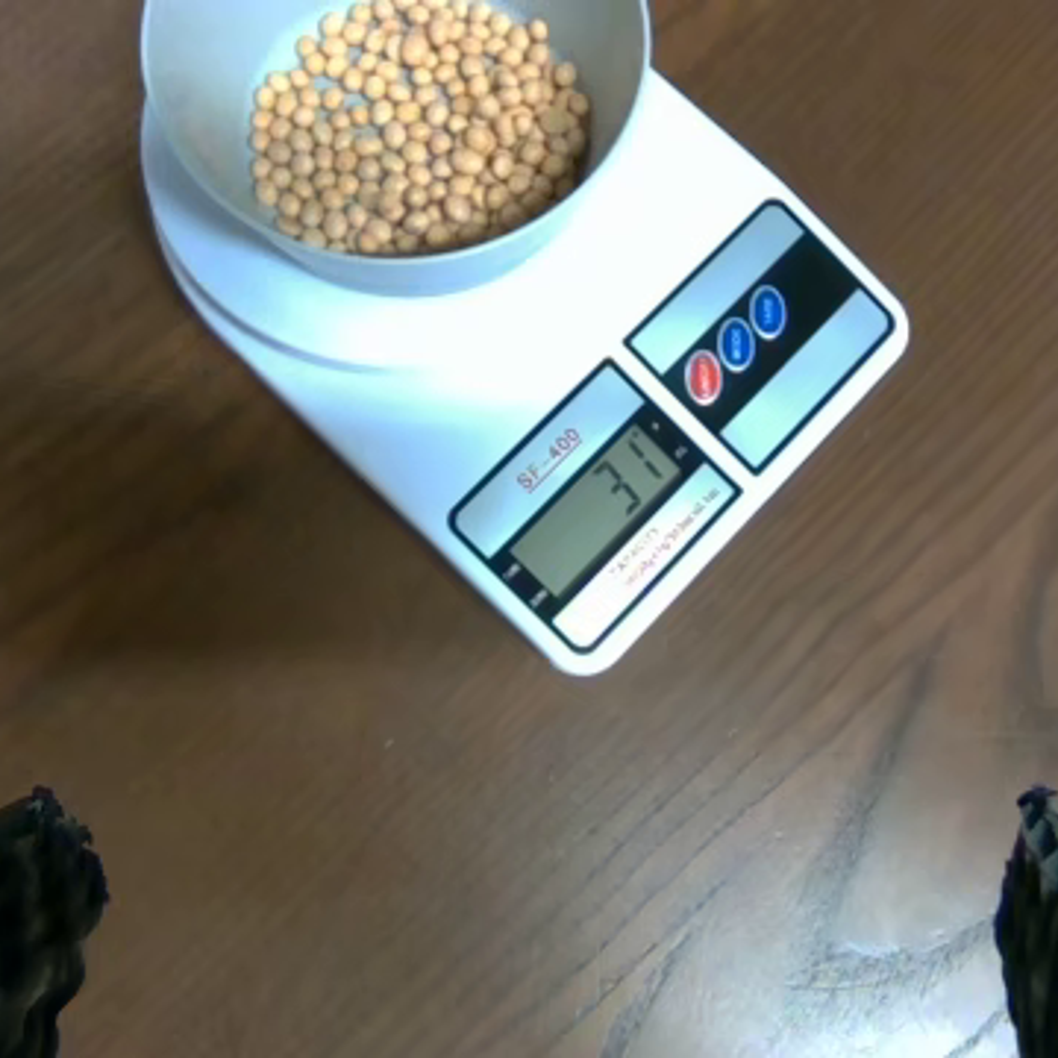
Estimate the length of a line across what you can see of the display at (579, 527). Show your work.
True span ≈ 5.1 cm
Edge pixels: (533, 574), (660, 447)
Apparent span = sqrt((660 - 533)^2 + (574 - 447)^2) = 180 px
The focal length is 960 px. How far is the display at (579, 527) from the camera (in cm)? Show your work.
Depth = focal length * true span / apparent span = 960 * 5.1 / 180 = 27.2 cm
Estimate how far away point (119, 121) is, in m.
0.306
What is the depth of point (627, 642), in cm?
26.7
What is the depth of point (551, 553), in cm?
26.6
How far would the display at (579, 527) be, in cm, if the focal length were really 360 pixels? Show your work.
Depth = focal length * true span / apparent span = 360 * 5.1 / 180 = 10.2 cm
